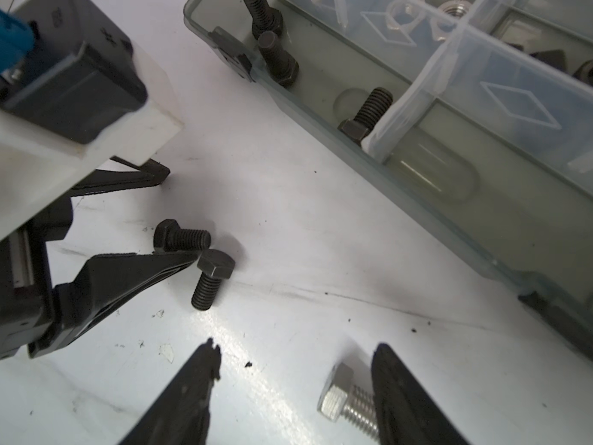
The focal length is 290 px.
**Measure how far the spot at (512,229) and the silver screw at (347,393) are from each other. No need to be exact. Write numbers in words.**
one hundred fourteen millimetres

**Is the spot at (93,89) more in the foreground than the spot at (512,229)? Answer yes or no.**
yes

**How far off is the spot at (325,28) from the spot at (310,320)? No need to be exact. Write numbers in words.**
one hundred eighty-three millimetres

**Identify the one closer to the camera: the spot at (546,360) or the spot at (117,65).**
the spot at (117,65)

